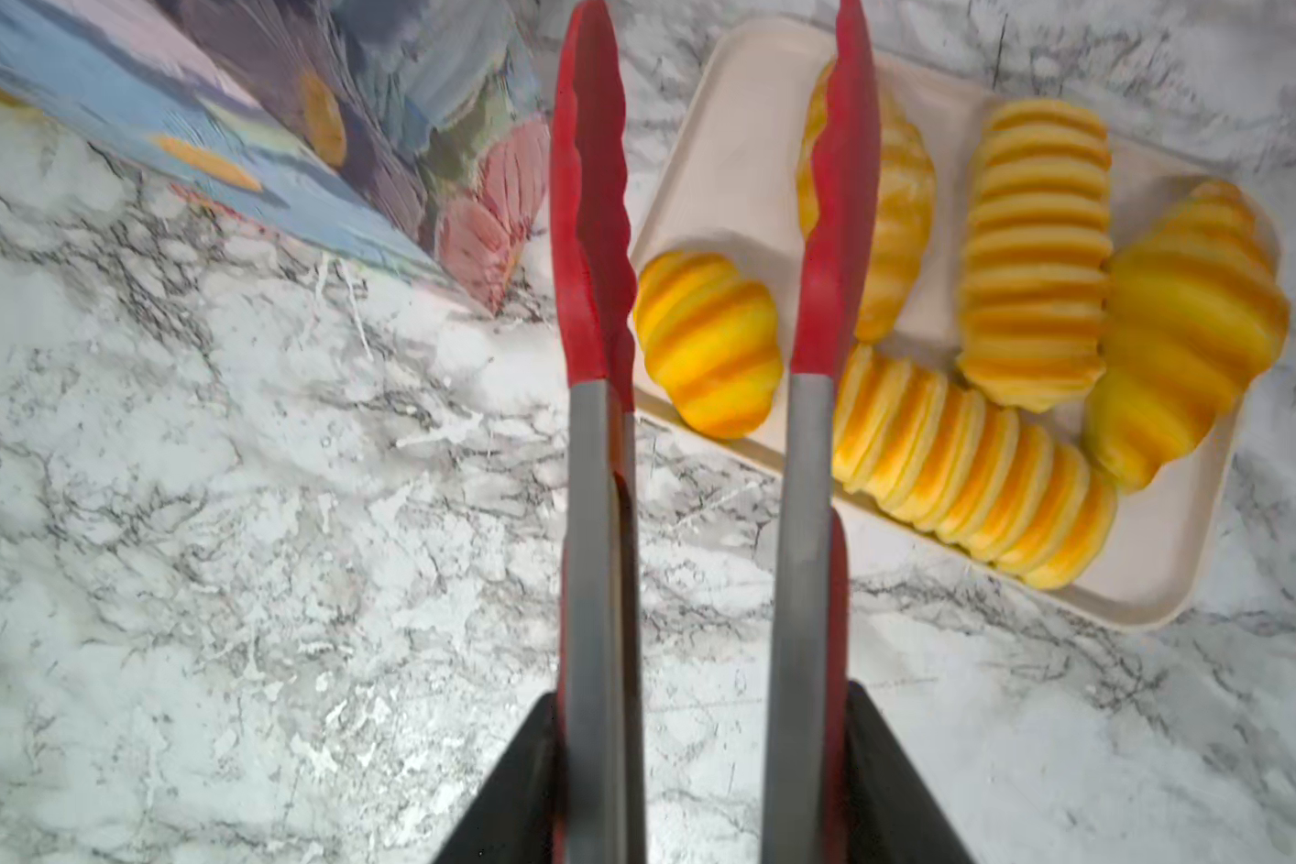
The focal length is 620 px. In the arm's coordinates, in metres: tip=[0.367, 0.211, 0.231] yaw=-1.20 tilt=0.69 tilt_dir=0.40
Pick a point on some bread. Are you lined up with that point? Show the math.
Bread: at (1032, 254)
Going straight down, the gripper lands at: (712, 594)
Gap right in the image ≈ 0.150 m
Gap up in the image ≈ 0.146 m
Image right, in the arm's axes = (cos(yaw), sin(yaw)) = (cos(-1.20), sin(-1.20)) = (0.362, -0.932)
Image up, in the arm's axes = (-sin(yaw), cos(yaw)) = (0.932, 0.362)
Move = gap right · image right + gap up · image up = 0.150 · (0.362, -0.932) + 0.146 · (0.932, 0.362) = (0.190, -0.087) m
Target = tip + move = (0.367, 0.211) + (0.190, -0.087) = (0.557, 0.124) m
Length of the move = √(0.190² + (-0.087)²) = 0.209 m
Lined up (within 0.02 m)? 0.209 ≥ 0.02, so no
